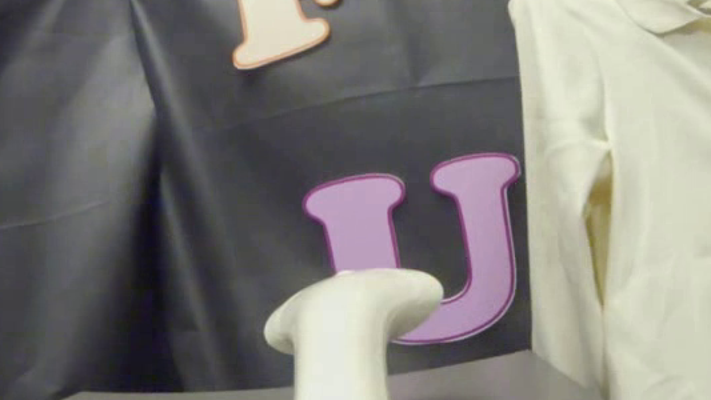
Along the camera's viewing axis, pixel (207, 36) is 68 cm out.
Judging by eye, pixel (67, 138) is 51 cm from the camera.
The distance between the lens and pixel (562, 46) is 28 cm.
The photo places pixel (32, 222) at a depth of 44 cm.
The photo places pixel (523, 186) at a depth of 58 cm.
